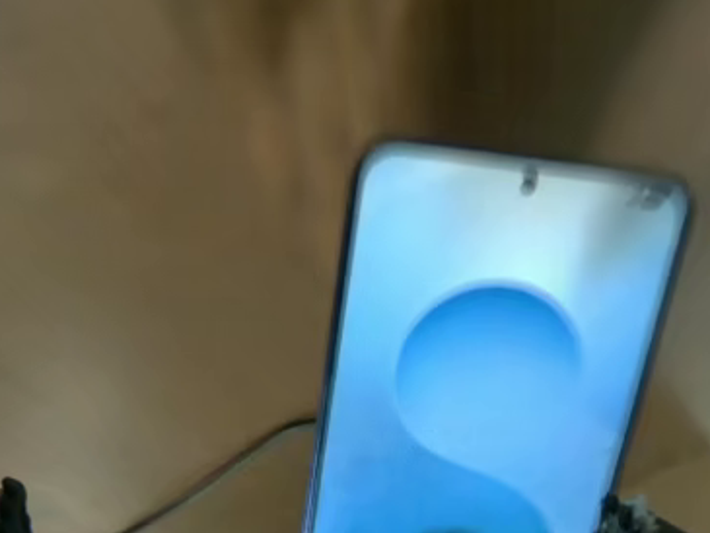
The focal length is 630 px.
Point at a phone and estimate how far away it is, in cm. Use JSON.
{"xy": [514, 249], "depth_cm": 13.5}
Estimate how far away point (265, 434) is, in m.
0.346
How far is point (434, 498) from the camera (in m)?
0.155
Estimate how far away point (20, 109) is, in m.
0.160
